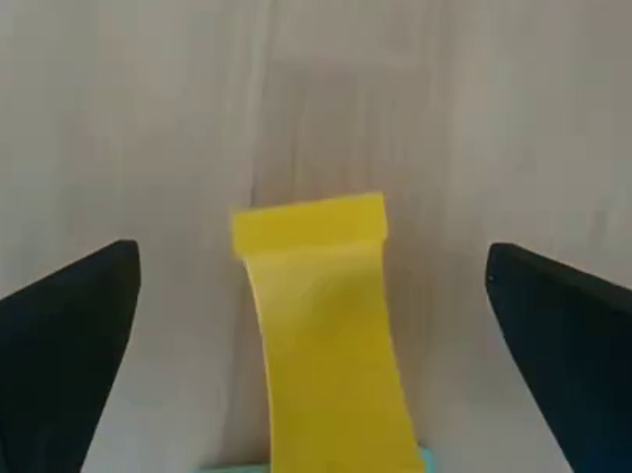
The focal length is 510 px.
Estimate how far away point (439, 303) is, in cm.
12.7
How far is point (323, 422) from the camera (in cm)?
11.0
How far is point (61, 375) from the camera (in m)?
0.08
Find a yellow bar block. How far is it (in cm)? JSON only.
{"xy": [326, 325], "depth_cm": 11.4}
